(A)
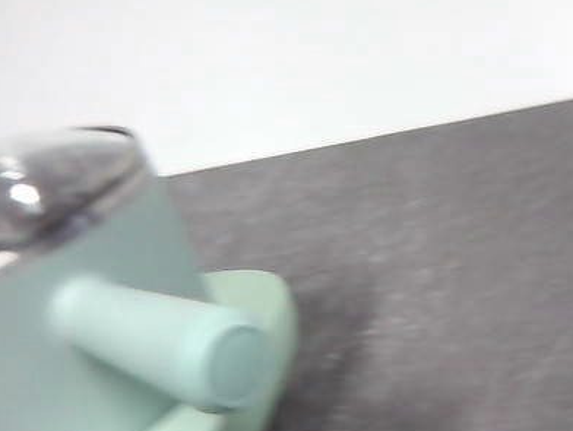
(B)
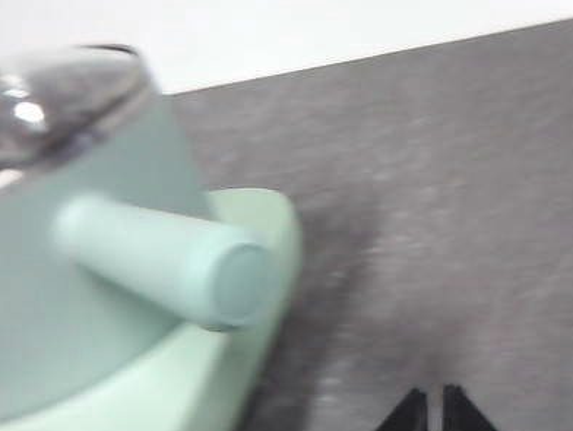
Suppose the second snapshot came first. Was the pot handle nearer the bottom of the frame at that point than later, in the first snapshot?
no

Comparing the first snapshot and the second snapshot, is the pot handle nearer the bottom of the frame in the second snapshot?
no

